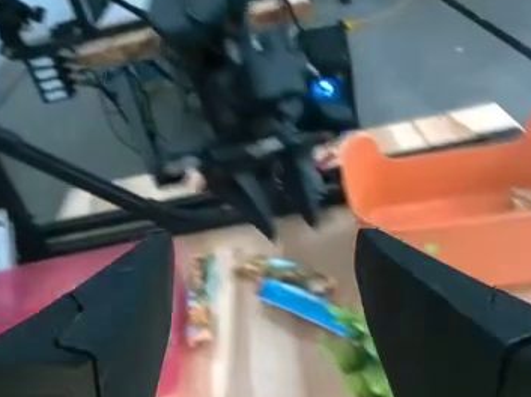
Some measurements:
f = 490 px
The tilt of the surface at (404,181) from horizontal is 80 degrees.
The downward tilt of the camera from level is 38 degrees.
